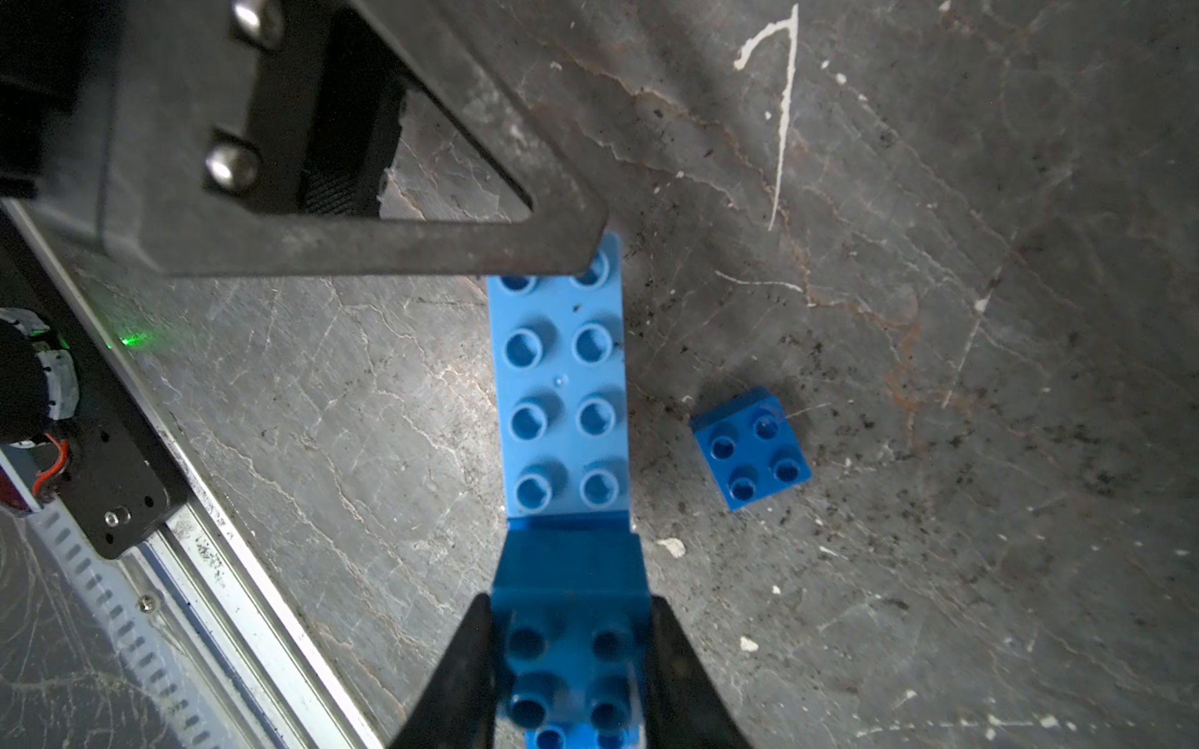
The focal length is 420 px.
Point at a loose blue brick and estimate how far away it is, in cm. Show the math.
Position in the image: (751, 449)
Endpoints: (709, 468), (792, 429)
Span in pixels = √((792 − 709)² + (468 − 429)²) = 92 px
True span ≈ 3.2 cm
Distance = focal length × true span ÷ span in pixels = 420 × 3.2 ÷ 92 = 14.6 cm
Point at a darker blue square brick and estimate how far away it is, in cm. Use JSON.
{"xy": [571, 567], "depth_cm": 9.1}
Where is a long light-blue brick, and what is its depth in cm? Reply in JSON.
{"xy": [561, 391], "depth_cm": 10.0}
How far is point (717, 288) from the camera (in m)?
0.164
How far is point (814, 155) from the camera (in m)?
0.151
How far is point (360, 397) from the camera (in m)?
0.202
